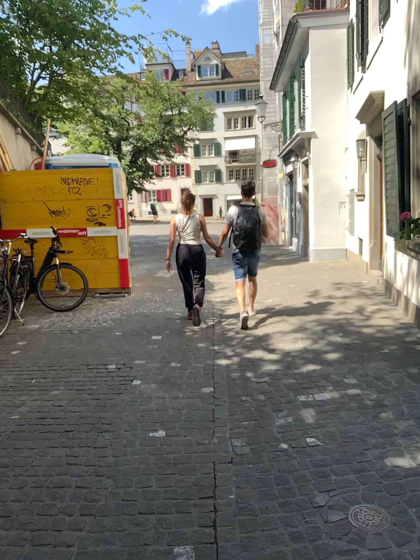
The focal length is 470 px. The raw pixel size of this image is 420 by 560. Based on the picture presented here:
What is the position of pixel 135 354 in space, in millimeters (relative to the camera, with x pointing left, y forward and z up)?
(751, 4688, -759)

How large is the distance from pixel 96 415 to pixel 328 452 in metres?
1.61

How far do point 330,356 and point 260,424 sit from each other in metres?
1.43

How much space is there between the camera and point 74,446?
9.51ft

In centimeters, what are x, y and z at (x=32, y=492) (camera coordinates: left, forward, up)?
(93, 244, -111)

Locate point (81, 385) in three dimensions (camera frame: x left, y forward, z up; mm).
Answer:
(1076, 3889, -884)

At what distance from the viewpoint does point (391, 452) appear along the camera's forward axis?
8.58 feet

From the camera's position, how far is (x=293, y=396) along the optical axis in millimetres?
3518

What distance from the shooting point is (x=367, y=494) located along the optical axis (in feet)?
7.48

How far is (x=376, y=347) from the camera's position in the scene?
4.36 meters

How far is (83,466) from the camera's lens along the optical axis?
268cm

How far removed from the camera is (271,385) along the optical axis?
377 cm

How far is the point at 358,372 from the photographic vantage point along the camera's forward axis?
12.6 feet

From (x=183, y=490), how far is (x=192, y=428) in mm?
678

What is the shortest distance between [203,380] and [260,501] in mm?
1701

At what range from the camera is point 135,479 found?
2.55m
